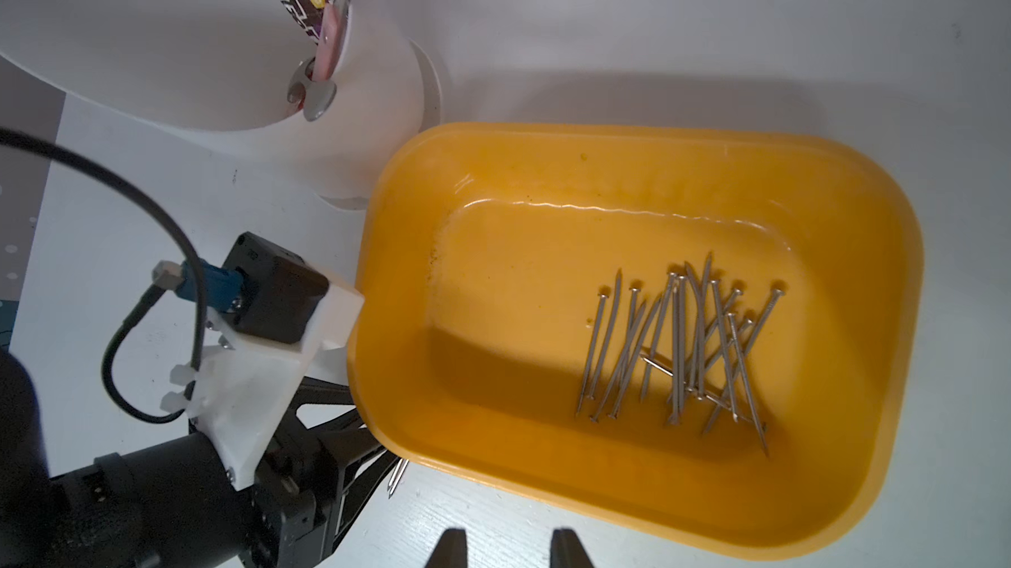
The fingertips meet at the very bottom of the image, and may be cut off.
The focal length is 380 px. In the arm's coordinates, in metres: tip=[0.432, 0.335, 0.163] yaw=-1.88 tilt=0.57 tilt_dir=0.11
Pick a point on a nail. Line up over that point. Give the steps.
Nail: at (585, 384)
Going straight down, the gripper lands at: (566, 432)
Error right in the picture: about 0.012 m
Error up in the picture: about 0.028 m
Picture right, in the arm's axes = (cos(yaw), sin(yaw)) = (cos(-1.88), sin(-1.88)) = (-0.304, -0.953)
Picture up, in the arm's axes = (-sin(yaw), cos(yaw)) = (0.953, -0.304)
Move = error right * picture right + error up * picture up = 0.012 * (-0.304, -0.953) + 0.028 * (0.953, -0.304) = (0.023, -0.020) m
New position = tip + move = (0.432, 0.335) + (0.023, -0.020) = (0.455, 0.315) m
Distance to move = sqrt(0.023^2 + (-0.020)^2) = 0.030 m
Lined up to begin with (within 0.02 m)? 0.030 >= 0.02, so no
